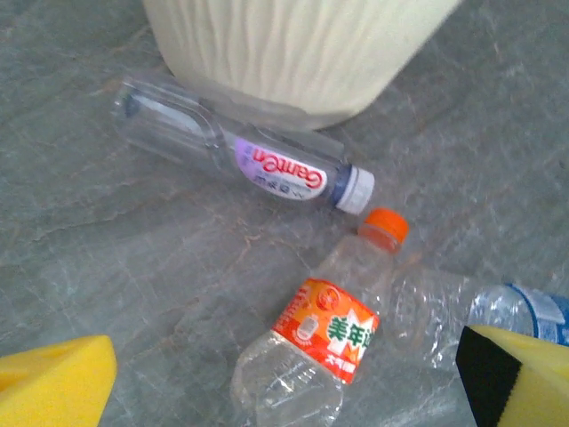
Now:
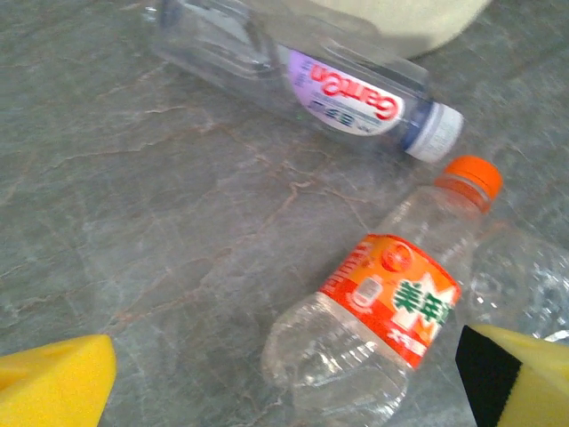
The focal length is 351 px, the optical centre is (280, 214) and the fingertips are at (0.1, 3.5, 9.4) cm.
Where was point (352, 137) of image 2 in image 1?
[290, 200]
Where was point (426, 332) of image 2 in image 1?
[354, 354]
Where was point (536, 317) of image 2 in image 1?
[432, 333]
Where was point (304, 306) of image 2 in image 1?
[260, 342]
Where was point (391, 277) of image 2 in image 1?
[325, 315]
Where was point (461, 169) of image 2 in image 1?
[376, 220]
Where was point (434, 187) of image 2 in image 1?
[356, 236]
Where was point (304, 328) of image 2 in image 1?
[262, 360]
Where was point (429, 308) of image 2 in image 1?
[355, 336]
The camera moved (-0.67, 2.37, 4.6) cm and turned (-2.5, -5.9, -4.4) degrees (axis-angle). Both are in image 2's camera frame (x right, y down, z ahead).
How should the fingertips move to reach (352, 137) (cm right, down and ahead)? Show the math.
Match in image 1: (290, 200)
Lens distortion: small
Without the rotation = (290, 200) rotated by (2.5, 5.9, 4.4) degrees = (328, 187)
Shift in y = 187 - 137 = 50 px
Pixels from centre = 187 - 214 = -27 px
Depth = (focal length * move down - pixels from centre * move ahead) / shift = (351 * 2.37 - (-27) * 4.6) / 50 = (831.87 - (-124.2)) / 50 = 956.07 / 50 = 19.1 cm
Right of the camera = (x - centre x) * depth / focal length = (352 - 280) * 19.1 / 351 = 3.9 cm
Down from the camera = (y - centre y) * depth / focal length = (137 - 214) * 19.1 / 351 = -4.2 cm
Offset = (right, down, depth) - fingertips = (3.9, -4.2, 19.1) - (0.1, 3.5, 9.4) = (3.8, -7.7, 9.7) cm
Between the fingers? no
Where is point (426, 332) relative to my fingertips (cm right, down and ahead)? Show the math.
Match in image 1: (354, 354)
Lens distortion: small
Without the rotation = (354, 354) rotated by (2.5, 5.9, 4.4) degrees = (380, 347)
Shift in x = 380 - 426 = -46 px
Pixels from centre = 380 - 280 = 100 px
Depth = (focal length * move right - pixels from centre * move ahead) / shift = (351 * (-0.67) - 100 * 4.6) / (-46) = (-235.17 - 460) / (-46) = -695.17 / (-46) = 15.1 cm
Right of the camera = (x - centre x) * depth / focal length = (426 - 280) * 15.1 / 351 = 6.3 cm
Down from the camera = (y - centre y) * depth / focal length = (332 - 214) * 15.1 / 351 = 5.1 cm
Offset = (right, down, depth) - fingertips = (6.3, 5.1, 15.1) - (0.1, 3.5, 9.4) = (6.2, 1.6, 5.7) cm
Between the fingers? no
